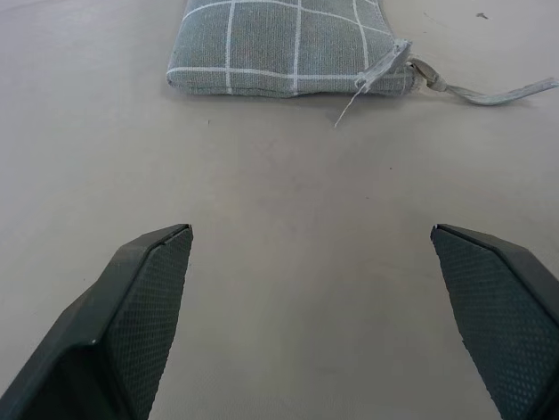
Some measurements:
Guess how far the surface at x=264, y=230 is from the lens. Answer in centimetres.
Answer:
13.3 cm.
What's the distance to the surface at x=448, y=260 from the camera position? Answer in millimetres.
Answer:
96 mm.
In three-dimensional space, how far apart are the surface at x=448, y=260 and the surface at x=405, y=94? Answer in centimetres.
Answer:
11.2 cm.
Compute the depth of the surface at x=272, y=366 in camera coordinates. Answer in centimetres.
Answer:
10.2 cm.
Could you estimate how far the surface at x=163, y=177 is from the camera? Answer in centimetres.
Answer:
14.8 cm.
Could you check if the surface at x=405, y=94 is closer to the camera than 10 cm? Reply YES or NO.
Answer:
NO.
